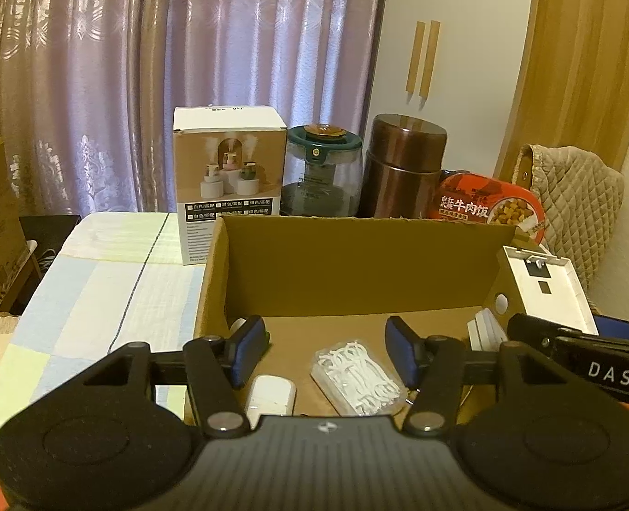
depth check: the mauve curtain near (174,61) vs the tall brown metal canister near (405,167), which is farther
mauve curtain
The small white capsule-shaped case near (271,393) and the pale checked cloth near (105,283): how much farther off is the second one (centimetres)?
9.8
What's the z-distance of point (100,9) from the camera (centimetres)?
83.3
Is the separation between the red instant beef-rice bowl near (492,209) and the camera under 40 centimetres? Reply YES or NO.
NO
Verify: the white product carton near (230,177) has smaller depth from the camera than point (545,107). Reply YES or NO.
YES
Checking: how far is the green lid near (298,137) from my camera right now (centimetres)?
42.5
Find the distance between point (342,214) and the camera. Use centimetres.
47.0
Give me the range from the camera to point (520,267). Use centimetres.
21.2
